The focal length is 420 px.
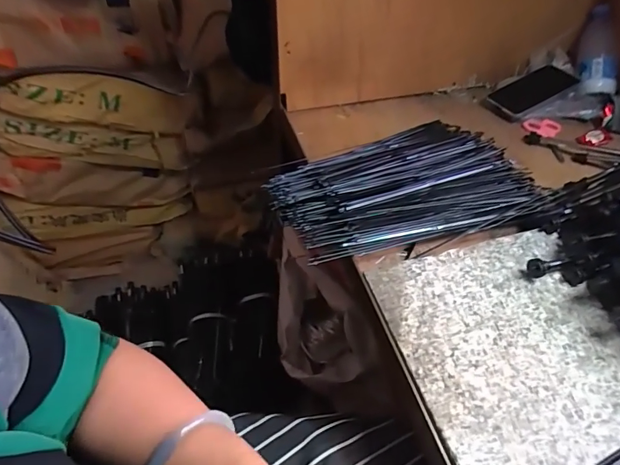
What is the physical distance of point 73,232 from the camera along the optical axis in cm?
139.0

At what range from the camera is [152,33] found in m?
0.961

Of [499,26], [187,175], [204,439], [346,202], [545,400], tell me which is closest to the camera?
[204,439]

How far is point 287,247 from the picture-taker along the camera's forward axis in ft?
2.829

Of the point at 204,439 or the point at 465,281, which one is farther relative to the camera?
the point at 465,281

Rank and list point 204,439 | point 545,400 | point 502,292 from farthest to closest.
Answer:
point 502,292, point 545,400, point 204,439

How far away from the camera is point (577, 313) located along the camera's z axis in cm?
40.2

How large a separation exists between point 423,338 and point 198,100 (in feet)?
3.243

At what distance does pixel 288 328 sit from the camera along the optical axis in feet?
2.908

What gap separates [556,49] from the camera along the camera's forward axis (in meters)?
0.750

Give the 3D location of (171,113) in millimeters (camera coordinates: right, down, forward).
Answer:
(-355, -309, 1095)

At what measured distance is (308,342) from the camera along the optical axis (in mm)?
884

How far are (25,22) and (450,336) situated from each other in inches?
40.50

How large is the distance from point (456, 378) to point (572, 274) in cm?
18.2

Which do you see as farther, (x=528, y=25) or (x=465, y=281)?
(x=528, y=25)

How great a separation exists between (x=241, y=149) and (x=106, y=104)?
1.264 ft

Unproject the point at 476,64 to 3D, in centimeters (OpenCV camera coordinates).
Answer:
(29.9, -30.1, 72.0)

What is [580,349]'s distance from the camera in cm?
37.6

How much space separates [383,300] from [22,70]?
1008 millimetres

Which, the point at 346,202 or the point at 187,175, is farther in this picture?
the point at 187,175

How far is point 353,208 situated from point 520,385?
242 millimetres

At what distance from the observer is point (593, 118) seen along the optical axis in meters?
0.660

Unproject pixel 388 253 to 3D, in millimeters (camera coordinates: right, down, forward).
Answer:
(94, 24, 488)
